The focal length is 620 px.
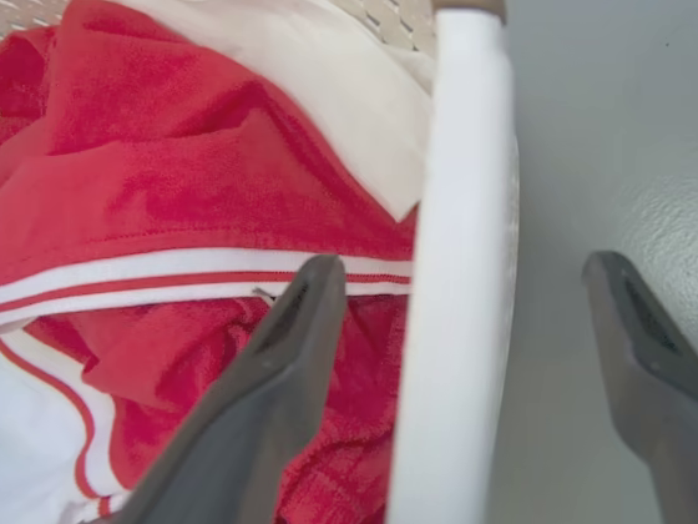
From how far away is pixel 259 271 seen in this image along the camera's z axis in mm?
161

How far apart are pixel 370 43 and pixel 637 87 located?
9.5 cm

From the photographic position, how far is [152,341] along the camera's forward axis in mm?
170

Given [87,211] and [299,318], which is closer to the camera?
[299,318]

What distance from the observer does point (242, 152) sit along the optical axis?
16.7 centimetres

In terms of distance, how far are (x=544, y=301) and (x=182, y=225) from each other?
11.7cm

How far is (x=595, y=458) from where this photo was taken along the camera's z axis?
19.6 centimetres

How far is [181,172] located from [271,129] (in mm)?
27

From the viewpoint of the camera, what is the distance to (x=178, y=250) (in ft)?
0.53

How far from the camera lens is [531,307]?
20.3cm

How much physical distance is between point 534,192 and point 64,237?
0.469 ft

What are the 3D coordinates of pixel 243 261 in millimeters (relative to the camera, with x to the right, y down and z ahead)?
(-26, 0, 162)

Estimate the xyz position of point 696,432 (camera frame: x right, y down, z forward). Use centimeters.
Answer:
(4.2, 2.1, 6.9)

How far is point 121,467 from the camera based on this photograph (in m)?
0.19

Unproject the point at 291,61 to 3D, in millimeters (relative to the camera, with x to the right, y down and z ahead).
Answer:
(-16, -56, 172)

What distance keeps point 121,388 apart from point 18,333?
46mm

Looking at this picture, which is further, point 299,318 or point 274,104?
point 274,104

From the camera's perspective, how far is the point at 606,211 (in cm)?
19.4

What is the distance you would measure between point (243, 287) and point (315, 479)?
0.185 feet

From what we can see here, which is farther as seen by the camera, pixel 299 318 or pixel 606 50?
pixel 606 50

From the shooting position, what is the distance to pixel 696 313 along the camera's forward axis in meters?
0.18
